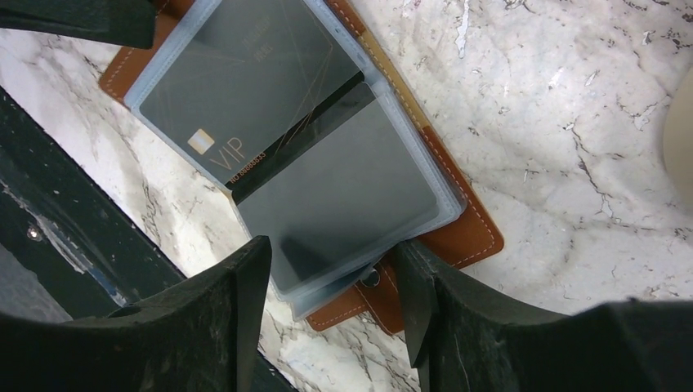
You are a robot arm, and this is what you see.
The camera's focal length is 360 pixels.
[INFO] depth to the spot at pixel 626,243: 125 mm
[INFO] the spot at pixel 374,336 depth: 178 mm
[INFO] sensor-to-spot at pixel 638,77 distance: 110 mm
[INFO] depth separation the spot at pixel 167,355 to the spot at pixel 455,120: 71 mm
